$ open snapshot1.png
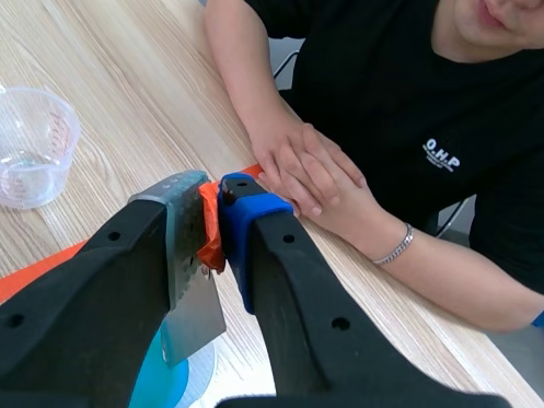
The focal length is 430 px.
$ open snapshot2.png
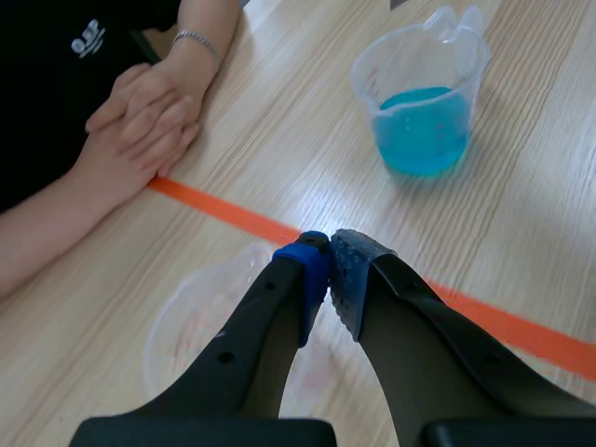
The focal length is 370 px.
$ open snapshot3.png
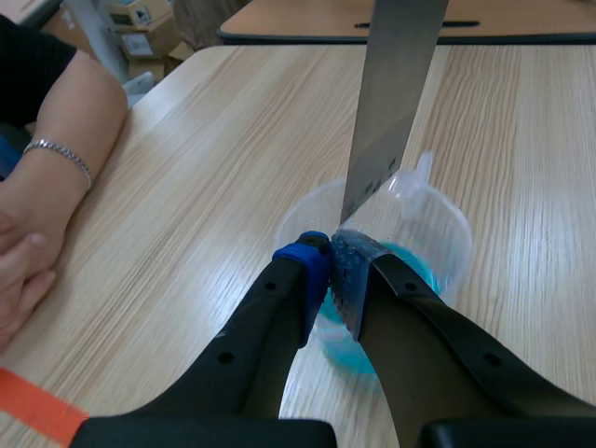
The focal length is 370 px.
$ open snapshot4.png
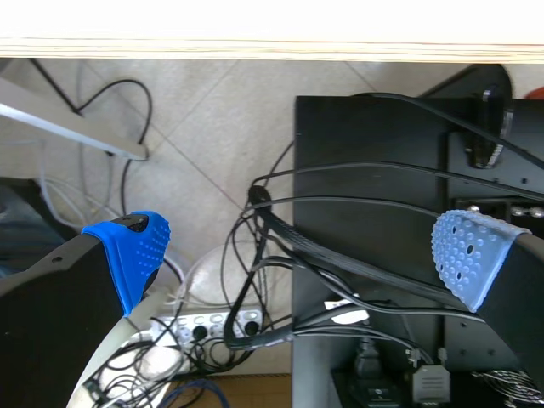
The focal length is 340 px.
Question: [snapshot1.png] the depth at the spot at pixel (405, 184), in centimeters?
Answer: 64.8

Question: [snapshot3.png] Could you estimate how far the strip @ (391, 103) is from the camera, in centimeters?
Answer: 11.3

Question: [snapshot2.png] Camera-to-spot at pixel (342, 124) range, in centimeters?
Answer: 37.1

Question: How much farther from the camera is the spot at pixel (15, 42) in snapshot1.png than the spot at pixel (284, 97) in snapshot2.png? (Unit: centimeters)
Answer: 7.6

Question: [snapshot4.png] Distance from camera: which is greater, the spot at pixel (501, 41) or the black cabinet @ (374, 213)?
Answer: black cabinet @ (374, 213)

